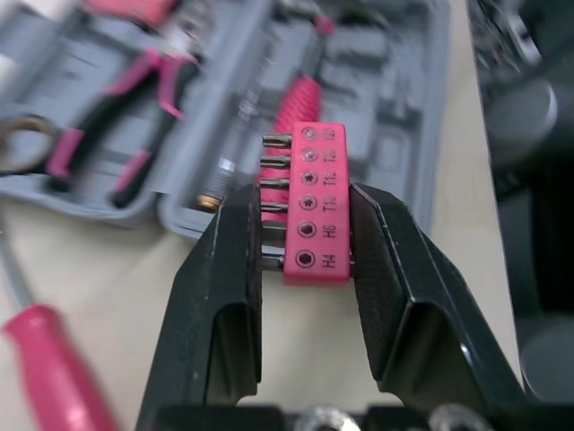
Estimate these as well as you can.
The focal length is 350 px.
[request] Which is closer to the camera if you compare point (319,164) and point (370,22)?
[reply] Point (319,164)
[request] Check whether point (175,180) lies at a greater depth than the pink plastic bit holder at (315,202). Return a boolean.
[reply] True
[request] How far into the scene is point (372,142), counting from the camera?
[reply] 19.1 centimeters
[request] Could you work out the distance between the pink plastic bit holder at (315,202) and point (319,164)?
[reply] 1.3 centimeters
